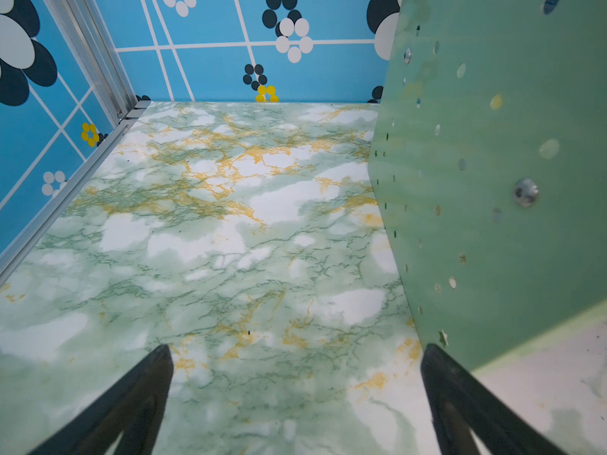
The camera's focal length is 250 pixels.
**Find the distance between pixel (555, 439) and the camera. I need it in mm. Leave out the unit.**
151

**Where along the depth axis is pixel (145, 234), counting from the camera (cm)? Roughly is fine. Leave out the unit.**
23

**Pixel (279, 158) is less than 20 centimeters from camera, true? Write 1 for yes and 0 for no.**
0

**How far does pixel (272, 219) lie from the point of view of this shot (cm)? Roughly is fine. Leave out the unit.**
24

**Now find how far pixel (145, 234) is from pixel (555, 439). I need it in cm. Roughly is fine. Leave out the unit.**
31

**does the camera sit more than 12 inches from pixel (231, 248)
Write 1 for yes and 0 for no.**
0

